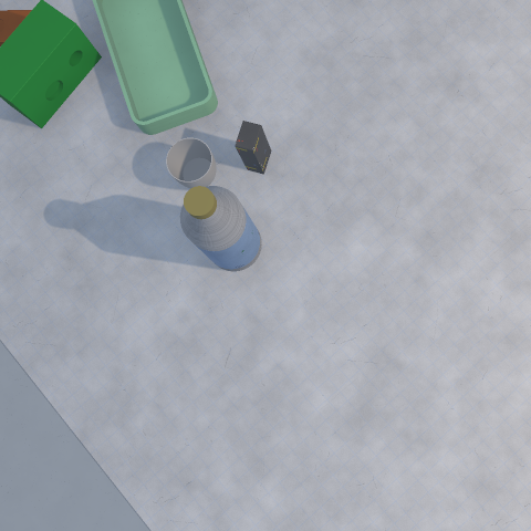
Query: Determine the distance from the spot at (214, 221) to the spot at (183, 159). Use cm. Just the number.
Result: 20.4
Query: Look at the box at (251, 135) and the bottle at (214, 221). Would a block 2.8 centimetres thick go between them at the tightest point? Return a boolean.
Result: true
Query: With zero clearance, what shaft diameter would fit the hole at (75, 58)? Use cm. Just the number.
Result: 2.2
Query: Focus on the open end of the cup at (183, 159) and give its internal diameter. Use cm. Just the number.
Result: 5.2
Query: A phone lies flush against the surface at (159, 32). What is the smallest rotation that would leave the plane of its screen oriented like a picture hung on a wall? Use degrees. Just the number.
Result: 90
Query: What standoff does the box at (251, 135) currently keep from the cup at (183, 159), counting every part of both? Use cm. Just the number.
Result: 3.2
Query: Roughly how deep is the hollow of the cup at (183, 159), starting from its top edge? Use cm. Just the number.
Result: 4.9
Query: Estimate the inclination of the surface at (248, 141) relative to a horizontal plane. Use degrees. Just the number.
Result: 1
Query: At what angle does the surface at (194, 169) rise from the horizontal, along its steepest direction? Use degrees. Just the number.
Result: 0
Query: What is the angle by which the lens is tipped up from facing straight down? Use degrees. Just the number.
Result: 14
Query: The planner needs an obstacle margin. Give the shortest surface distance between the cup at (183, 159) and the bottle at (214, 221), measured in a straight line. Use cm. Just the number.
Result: 4.0
